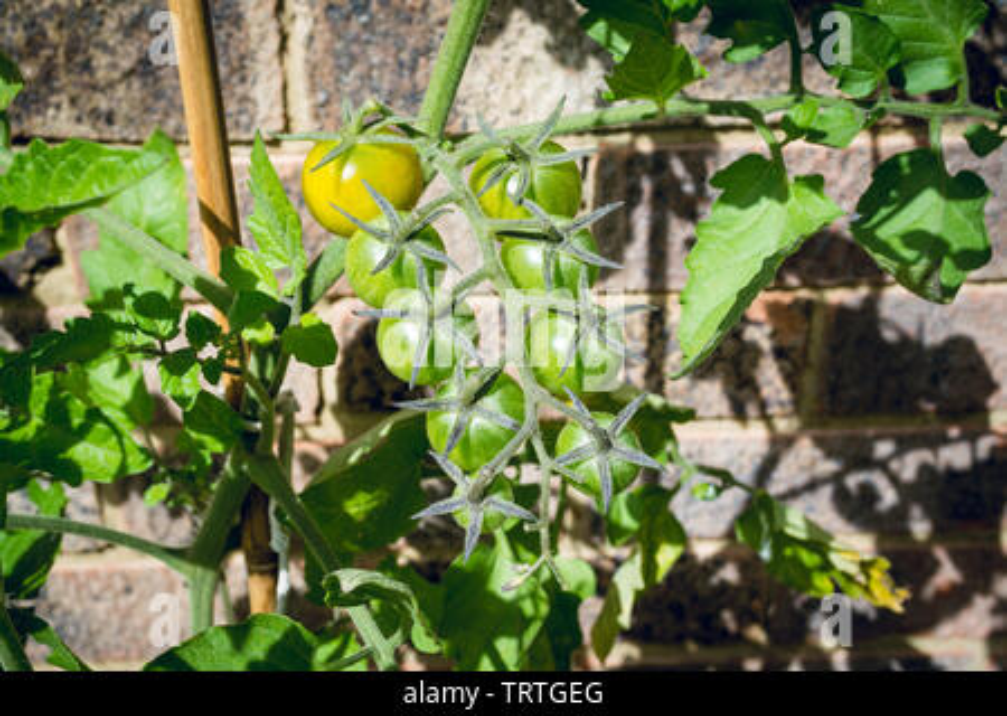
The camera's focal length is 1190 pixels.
[request] How much does the ripening tomato seen at <350, 186> measure along its longest side? [centimetres] Roughly is fine.
[reply] 3
[request] how far away is the ripening tomato seen at <350, 186> from the green leaf seen at <744, 247>
[centimetres] Roughly is fine.
[reply] 10
[request] Is the tomato calyx seen at <473, 502> or is the ripening tomato seen at <350, 186> the farther one from the camera?
[reply] ripening tomato
[request] Compared to 4.6cm, is the tomato calyx seen at <473, 502> wider?
[reply] nope
